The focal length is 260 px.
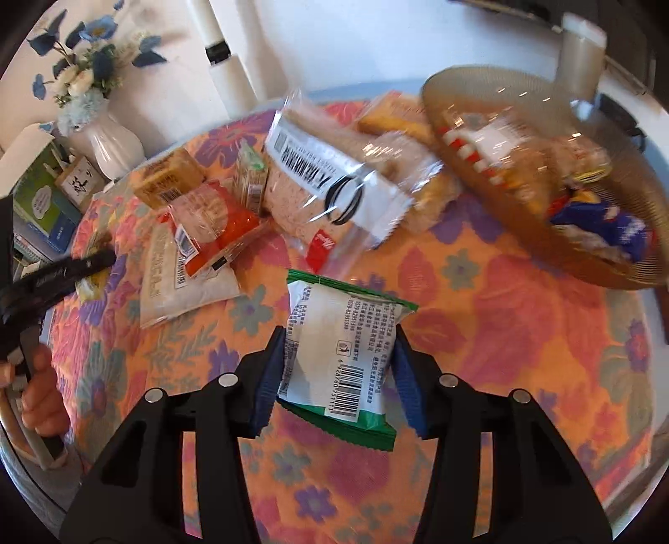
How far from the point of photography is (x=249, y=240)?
7.15 inches

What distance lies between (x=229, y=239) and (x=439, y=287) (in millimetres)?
145

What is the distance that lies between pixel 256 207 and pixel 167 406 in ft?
0.557

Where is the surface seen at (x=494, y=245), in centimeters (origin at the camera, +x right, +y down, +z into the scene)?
(11.7, -1.7, 16.2)

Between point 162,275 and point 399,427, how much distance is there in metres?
0.200

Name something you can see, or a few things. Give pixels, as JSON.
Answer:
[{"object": "brown wire basket", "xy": [539, 234]}, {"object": "white lamp post", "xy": [221, 54]}]

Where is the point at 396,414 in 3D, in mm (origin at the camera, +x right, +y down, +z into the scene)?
(35, 81, 126)

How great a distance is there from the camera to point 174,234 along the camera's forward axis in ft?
0.532

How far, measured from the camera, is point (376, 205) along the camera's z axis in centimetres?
14.9

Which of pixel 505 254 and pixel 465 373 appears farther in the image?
pixel 505 254

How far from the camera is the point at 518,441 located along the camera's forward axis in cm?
4.3

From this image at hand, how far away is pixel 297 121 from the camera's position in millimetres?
169

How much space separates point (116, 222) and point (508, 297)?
1.562 feet

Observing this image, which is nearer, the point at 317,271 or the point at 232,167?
the point at 317,271

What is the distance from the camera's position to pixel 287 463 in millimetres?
120

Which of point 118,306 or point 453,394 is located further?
point 118,306

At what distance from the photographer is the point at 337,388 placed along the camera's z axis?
9.7 centimetres

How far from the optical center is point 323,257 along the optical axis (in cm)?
17.1
